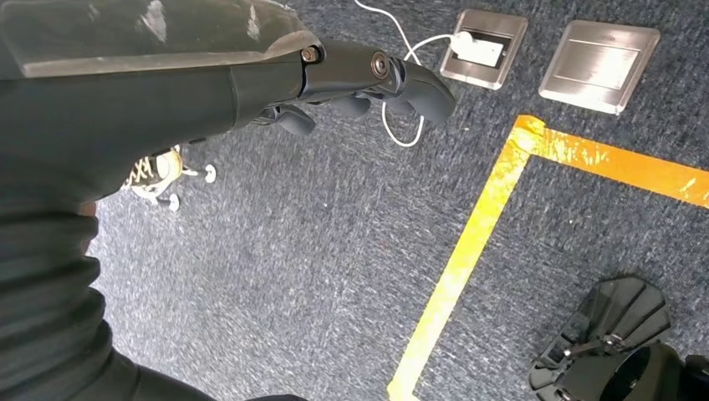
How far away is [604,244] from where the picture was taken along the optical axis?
565 millimetres

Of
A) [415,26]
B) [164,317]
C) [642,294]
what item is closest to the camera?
[642,294]

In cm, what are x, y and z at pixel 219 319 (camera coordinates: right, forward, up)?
(-39.2, 104.7, -33.7)

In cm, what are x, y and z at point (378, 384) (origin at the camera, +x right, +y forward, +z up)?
(5.2, 78.2, -39.4)

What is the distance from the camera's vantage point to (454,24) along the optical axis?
68.6 cm

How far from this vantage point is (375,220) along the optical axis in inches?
30.67

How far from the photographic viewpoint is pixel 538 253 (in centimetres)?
61.5

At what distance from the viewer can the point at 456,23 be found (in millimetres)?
683

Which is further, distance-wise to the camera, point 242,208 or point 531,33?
point 242,208

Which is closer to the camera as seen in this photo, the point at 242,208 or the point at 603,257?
the point at 603,257

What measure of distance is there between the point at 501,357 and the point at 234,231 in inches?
28.53

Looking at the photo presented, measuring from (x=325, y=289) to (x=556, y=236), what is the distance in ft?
1.631

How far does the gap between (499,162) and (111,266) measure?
141.4 centimetres

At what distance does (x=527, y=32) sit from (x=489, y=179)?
10.18 inches

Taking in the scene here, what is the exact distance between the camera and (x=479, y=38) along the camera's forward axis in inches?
26.01

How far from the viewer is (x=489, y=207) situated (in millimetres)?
656

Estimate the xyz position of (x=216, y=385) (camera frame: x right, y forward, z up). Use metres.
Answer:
(-0.407, 1.057, -0.536)

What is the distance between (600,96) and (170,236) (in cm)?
118.0

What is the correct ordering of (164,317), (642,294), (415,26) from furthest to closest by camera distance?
1. (164,317)
2. (415,26)
3. (642,294)

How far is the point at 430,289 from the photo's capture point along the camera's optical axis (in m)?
0.717

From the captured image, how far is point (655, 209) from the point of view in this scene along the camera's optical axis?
1.741 ft

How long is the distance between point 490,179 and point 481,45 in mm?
246
